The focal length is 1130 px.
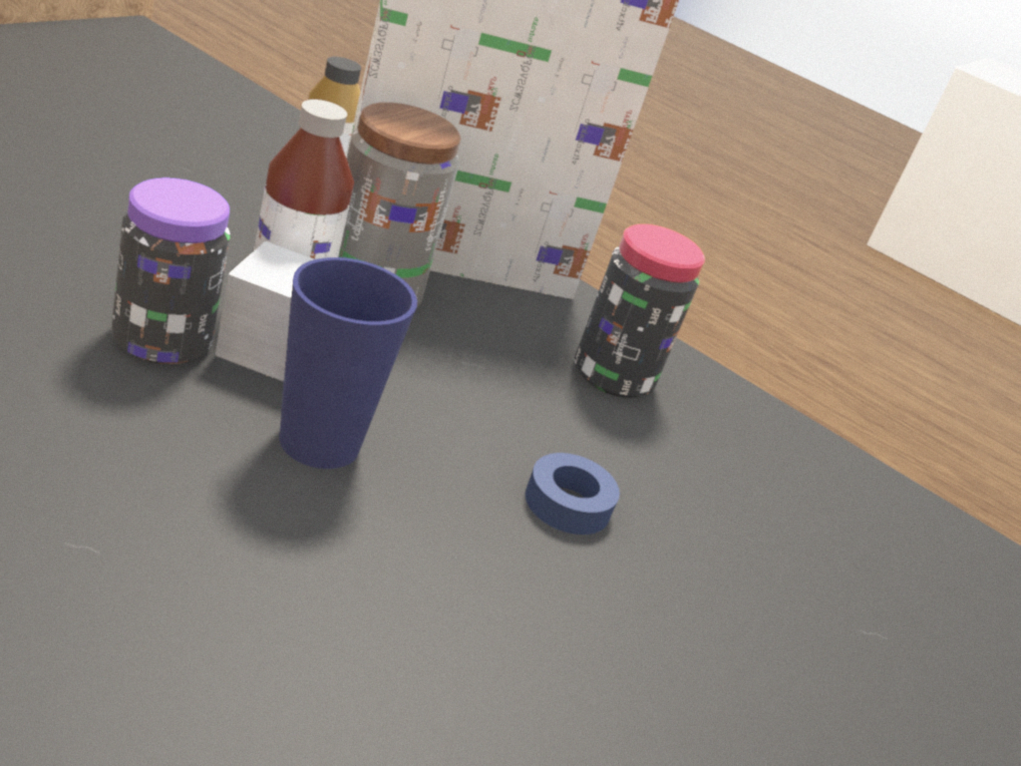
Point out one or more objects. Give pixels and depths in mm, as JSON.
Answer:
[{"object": "jar", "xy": [170, 270], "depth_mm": 693}]

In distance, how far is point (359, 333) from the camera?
0.632 m

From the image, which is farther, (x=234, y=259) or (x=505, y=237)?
(x=505, y=237)

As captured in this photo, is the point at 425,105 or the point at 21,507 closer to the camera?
the point at 21,507

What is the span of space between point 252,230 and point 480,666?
0.462m

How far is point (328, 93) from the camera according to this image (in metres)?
0.975

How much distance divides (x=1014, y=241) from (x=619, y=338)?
2922 millimetres

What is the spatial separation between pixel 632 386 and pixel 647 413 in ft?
0.077

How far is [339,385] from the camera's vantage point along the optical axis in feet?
2.147

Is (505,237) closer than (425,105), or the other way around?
(425,105)

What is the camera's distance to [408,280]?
2.775 feet

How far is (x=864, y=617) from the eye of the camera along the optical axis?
723 millimetres

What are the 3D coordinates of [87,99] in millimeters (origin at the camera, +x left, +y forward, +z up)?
(386, 1034, 259)

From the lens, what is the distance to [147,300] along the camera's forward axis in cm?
70.5

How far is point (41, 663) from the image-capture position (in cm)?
52.5

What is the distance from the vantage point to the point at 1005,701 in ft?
2.275

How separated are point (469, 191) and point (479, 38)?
4.83 inches

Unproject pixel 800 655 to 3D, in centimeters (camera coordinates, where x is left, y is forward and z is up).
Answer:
(-17.3, 67.6, -16.3)
